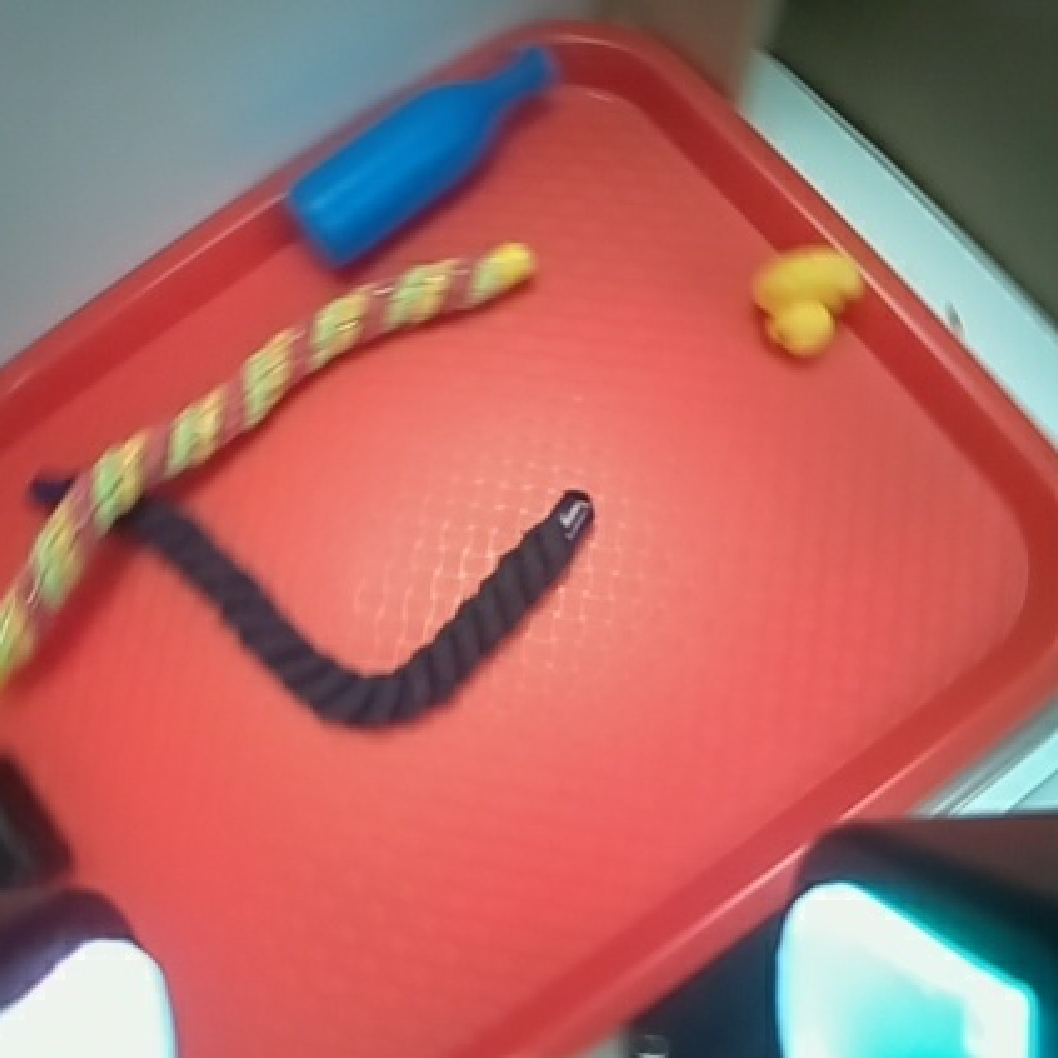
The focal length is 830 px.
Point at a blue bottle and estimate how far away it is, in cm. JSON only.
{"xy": [428, 143], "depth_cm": 28.2}
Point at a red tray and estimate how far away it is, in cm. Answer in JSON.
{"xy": [834, 581], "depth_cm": 26.6}
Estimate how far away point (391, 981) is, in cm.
25.7
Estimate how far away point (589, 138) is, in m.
0.299
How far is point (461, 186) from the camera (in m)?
0.300
